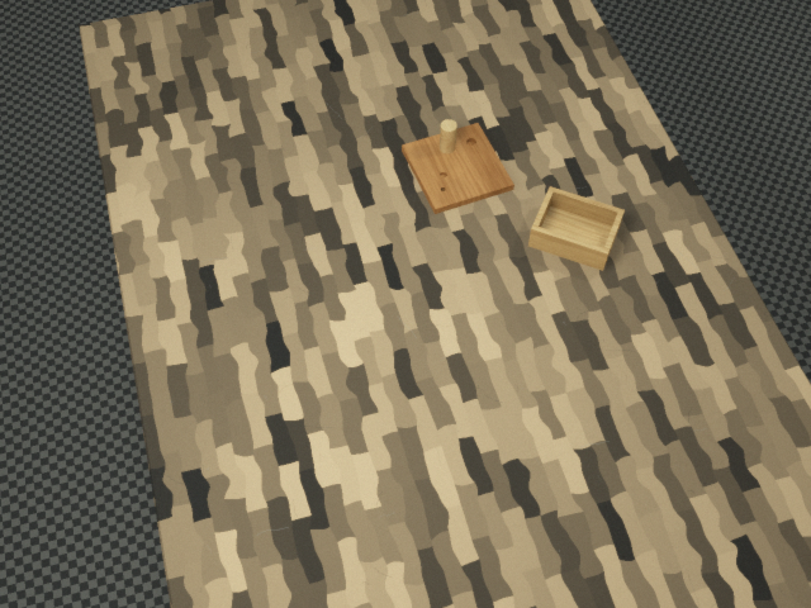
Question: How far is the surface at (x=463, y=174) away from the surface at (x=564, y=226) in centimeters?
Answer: 12.6cm.

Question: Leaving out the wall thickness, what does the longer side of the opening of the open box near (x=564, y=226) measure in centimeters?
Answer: 7.1cm.

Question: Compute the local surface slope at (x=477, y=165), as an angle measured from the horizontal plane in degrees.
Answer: 0°.

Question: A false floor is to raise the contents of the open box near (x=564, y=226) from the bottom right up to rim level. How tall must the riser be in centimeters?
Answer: 2.4cm.

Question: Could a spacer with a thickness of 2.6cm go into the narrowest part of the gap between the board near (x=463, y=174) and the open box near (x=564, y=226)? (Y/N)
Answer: Y.

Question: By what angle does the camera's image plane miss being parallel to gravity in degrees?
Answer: 57°.

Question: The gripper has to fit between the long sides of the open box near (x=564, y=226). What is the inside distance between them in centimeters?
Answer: 5.0cm.

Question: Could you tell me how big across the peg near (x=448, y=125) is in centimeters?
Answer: 1.8cm.

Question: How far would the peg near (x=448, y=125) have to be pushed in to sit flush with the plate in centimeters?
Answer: 3.6cm.

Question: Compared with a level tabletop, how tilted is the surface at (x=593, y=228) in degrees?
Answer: 1°.

